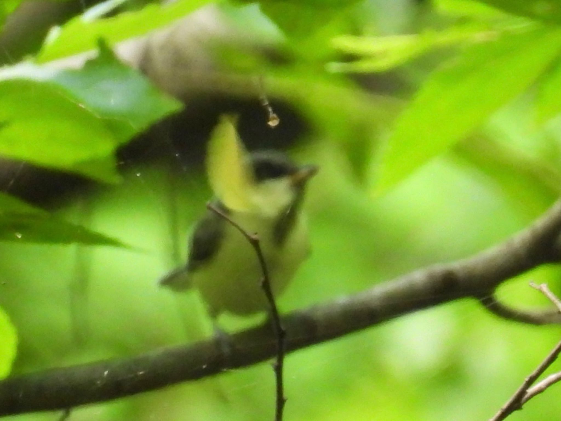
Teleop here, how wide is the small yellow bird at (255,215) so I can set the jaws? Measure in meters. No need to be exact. About 0.05 m.
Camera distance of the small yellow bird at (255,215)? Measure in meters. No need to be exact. It's about 0.41 m away.
